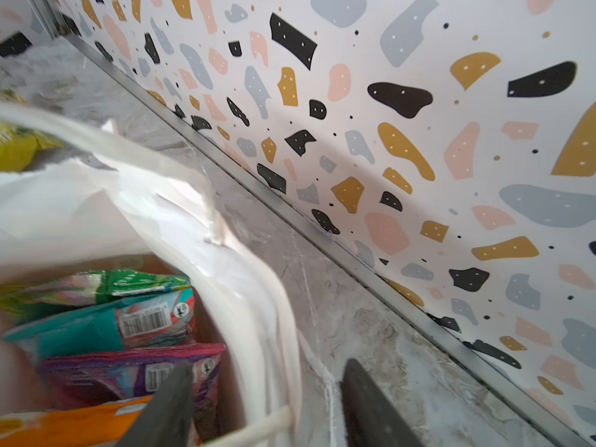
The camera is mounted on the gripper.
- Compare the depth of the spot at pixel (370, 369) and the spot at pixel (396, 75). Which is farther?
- the spot at pixel (370, 369)
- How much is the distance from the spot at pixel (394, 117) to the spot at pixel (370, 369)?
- 0.256 metres
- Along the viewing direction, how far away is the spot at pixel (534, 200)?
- 0.232 metres
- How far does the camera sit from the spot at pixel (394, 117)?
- 0.251 metres
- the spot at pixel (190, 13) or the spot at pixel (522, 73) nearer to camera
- the spot at pixel (522, 73)
